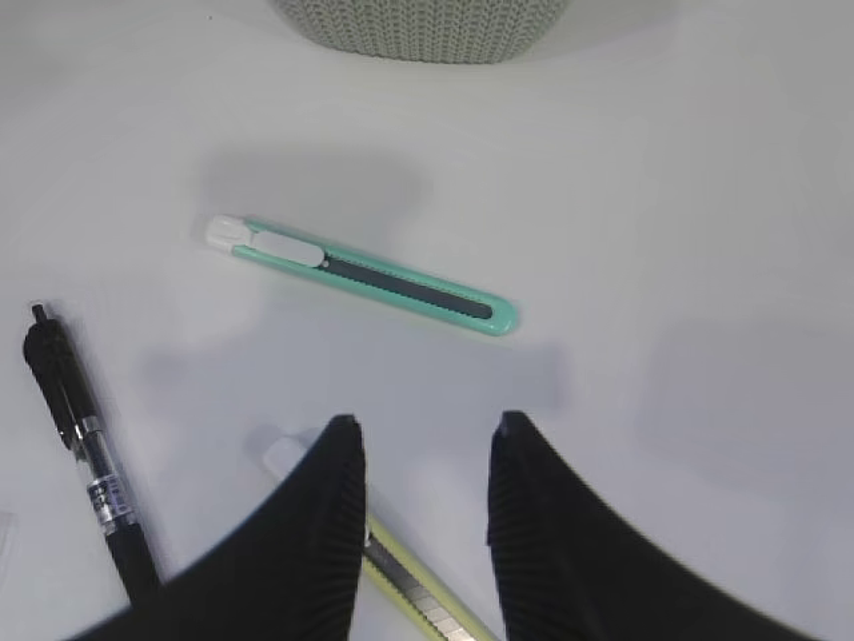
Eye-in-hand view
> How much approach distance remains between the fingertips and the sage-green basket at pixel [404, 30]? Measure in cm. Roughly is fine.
About 19cm
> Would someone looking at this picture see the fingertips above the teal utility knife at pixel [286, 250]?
No
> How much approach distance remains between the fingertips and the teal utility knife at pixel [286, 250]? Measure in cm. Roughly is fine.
About 15cm
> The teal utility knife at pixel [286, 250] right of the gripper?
No
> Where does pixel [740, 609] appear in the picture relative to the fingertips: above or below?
Below
